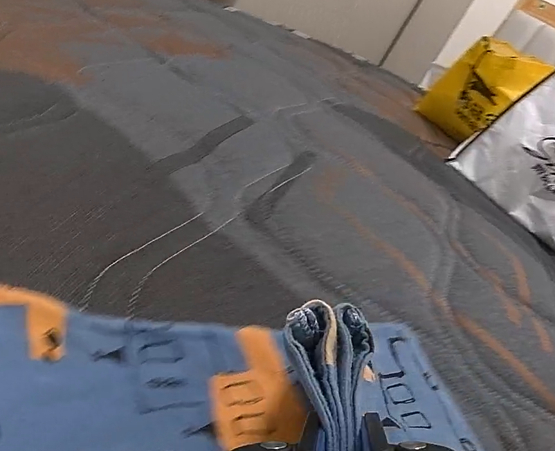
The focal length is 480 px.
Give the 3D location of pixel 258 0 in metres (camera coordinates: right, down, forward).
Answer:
(-0.099, -0.881, 1.737)

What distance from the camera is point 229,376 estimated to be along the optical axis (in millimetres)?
198

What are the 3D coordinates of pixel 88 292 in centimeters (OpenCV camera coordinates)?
(-9.3, 2.9, 22.2)

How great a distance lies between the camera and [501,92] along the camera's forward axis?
0.821 m

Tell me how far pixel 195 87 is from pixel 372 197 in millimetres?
247

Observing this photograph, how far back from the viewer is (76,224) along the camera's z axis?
26.3 centimetres

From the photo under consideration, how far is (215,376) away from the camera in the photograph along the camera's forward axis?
0.642 ft

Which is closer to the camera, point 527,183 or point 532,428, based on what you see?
point 532,428

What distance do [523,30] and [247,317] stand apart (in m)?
1.688

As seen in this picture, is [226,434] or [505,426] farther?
[505,426]

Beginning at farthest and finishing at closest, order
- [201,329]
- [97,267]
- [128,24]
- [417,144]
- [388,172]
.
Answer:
[417,144] > [128,24] > [388,172] > [97,267] > [201,329]

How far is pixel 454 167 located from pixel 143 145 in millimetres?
596

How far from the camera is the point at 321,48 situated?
4.305 ft

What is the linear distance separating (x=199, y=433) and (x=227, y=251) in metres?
0.143

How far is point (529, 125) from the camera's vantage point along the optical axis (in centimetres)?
70.1

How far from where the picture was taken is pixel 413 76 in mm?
2164

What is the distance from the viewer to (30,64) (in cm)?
43.3

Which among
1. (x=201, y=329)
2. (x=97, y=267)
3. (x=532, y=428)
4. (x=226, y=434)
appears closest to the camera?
(x=226, y=434)

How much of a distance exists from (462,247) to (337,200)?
16.5cm

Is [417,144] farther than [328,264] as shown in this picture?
Yes

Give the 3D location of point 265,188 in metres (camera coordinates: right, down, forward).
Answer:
(-0.011, -0.031, 0.404)

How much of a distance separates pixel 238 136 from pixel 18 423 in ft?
1.210

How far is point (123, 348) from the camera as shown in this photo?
191mm
